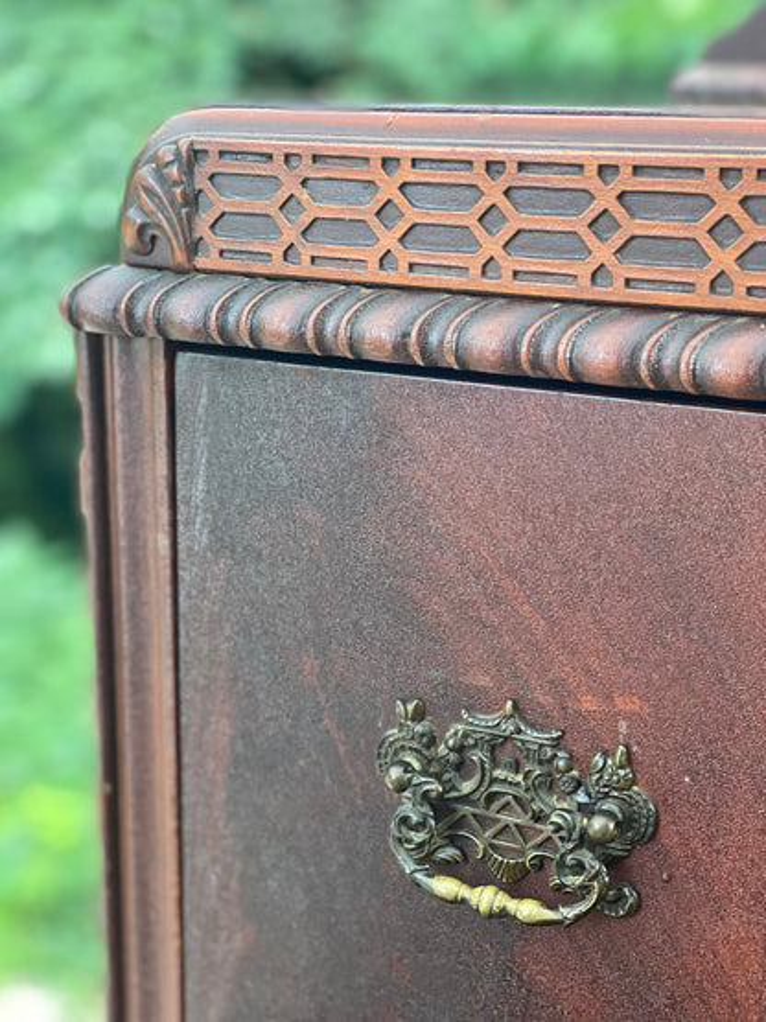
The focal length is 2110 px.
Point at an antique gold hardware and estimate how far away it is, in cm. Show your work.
Position in the image: (510, 814)
Endpoints: (378, 763), (625, 855)
Size in pixels = √((625 - 378)² + (855 - 763)²) = 264 px
Actual size ≈ 9.8 cm
Distance = focal length · actual size / size in pixels = 2110 · 9.8 / 264 = 78.3 cm
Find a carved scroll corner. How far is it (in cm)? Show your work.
Position in the image: (161, 209)
Endpoints: (153, 267), (166, 142)
Size in pixels = √((166 - 153)² + (267 - 142)²) = 126 px
Actual size ≈ 4.9 cm
Distance = focal length · actual size / size in pixels = 2110 · 4.9 / 126 = 82.1 cm
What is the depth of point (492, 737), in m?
0.785
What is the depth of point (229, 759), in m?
0.854
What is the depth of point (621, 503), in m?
0.743
